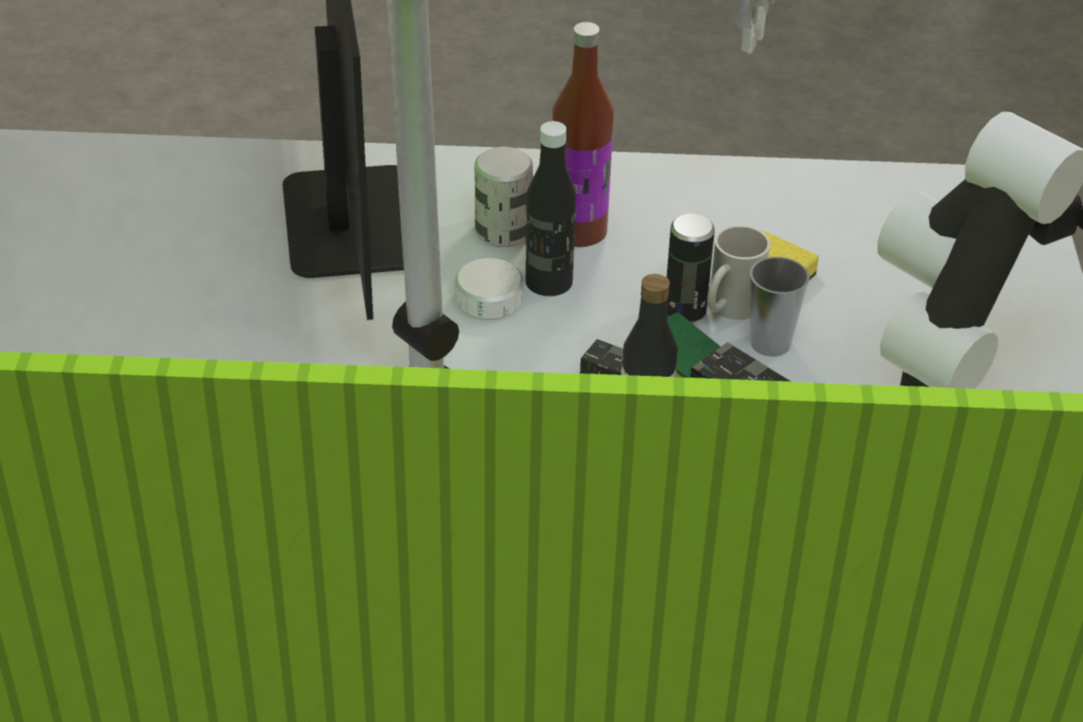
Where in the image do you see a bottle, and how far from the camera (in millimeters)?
(551, 218), 2275 millimeters

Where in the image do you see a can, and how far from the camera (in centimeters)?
[502,195], 236.9 centimeters

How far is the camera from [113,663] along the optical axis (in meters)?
1.596

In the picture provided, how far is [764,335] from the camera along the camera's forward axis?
2.255 m

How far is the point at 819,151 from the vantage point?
13.116ft

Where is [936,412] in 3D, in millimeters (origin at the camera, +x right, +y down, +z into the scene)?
(286, 37, 1373)

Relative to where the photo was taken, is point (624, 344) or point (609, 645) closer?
point (609, 645)

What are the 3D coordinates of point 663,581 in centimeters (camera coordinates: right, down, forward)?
(9.7, 17.5, 150.3)

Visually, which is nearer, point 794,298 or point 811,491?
point 811,491

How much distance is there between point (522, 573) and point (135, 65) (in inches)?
116.16

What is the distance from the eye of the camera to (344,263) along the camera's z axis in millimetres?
2381

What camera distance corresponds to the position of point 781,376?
2141mm

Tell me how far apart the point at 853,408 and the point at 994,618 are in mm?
264

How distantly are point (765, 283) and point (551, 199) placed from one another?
0.276 metres

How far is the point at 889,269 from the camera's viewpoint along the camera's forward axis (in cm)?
240.9

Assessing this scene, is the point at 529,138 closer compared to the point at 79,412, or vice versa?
the point at 79,412

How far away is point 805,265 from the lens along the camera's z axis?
2363 millimetres

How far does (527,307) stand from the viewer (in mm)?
2339

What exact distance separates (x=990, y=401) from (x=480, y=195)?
3.661 feet
